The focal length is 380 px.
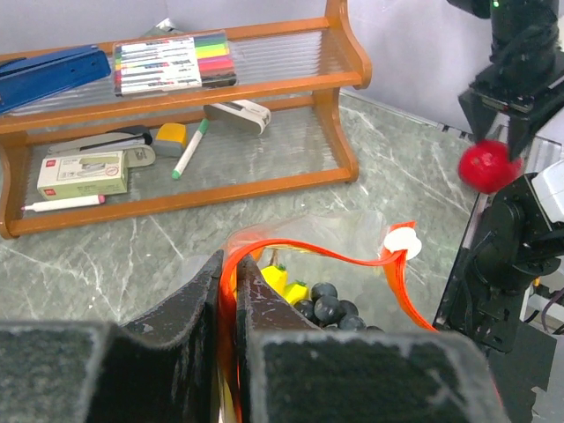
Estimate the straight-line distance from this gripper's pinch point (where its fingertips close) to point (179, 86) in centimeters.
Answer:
34.1

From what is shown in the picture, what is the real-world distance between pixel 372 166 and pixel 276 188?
165 mm

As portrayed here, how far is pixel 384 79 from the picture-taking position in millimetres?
700

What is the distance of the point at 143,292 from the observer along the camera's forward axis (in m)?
0.457

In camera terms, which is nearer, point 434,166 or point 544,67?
point 544,67

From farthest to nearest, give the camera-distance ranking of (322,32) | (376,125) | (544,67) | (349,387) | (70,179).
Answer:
(376,125), (322,32), (70,179), (544,67), (349,387)

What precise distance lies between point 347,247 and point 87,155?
0.378 meters

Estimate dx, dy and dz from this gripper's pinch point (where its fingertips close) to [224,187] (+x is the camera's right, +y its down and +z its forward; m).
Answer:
(-0.063, -0.052, 0.383)

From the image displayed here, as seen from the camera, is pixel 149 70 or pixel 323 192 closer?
pixel 149 70

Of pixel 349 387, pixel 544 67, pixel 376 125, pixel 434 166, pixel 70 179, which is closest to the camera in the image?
pixel 349 387

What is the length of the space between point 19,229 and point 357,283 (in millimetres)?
443

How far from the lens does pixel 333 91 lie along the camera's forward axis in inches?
22.46

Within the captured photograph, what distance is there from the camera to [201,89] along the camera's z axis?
17.40 inches

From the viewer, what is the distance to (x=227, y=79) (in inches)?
17.39

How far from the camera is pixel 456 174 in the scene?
602 millimetres

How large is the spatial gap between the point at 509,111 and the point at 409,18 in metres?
0.244

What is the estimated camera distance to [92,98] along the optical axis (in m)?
0.427

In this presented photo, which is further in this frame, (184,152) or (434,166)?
(434,166)

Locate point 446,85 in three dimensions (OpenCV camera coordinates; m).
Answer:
(0.271, -0.209, 0.656)

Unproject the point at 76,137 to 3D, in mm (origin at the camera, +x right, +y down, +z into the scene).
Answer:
(-316, -113, 558)

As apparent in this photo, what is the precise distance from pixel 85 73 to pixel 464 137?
596mm

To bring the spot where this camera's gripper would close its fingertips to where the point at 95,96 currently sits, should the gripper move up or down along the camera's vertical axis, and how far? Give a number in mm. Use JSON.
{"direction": "up", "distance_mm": 154}

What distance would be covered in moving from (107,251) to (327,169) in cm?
33.7

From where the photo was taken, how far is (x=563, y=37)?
1.448 feet

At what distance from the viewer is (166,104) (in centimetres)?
42.0

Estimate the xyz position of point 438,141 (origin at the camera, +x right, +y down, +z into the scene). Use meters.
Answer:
(0.252, -0.114, 0.641)

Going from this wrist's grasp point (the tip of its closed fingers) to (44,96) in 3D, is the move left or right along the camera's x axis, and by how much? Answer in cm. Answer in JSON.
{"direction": "left", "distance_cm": 25.9}
